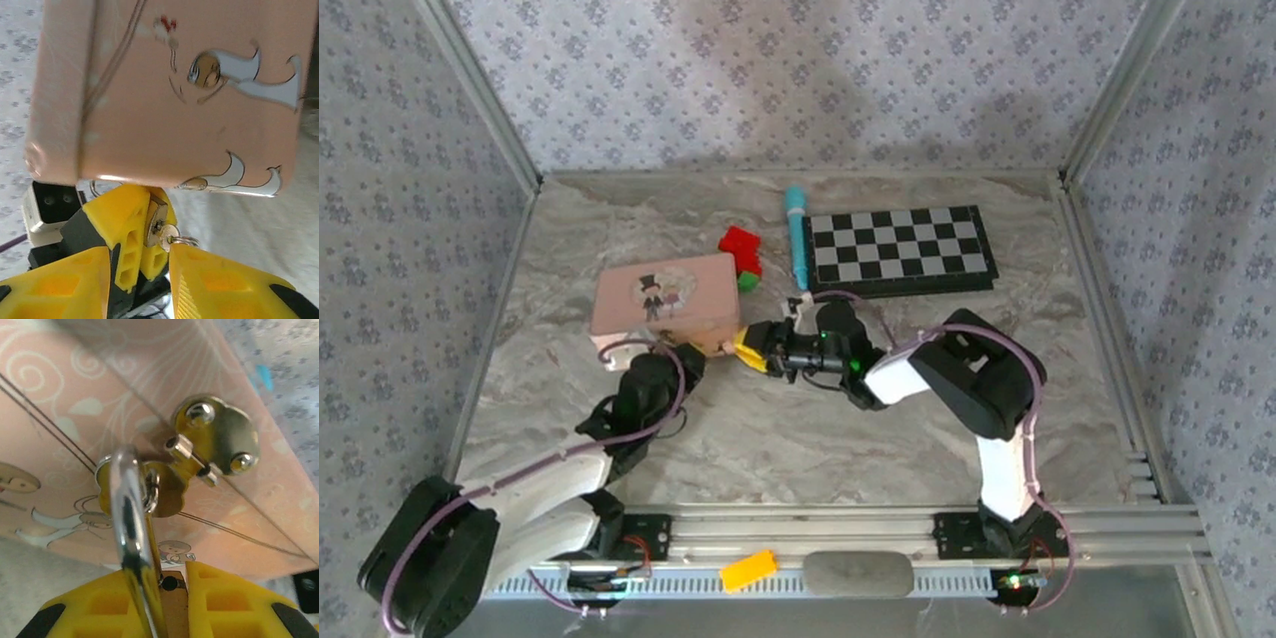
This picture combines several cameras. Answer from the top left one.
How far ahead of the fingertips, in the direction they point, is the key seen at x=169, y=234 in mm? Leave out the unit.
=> 68
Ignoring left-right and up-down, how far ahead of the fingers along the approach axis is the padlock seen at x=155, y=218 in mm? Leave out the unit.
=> 55
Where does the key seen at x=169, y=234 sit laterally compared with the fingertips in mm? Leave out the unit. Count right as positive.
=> 21
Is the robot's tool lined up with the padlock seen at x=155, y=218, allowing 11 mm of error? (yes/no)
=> No.
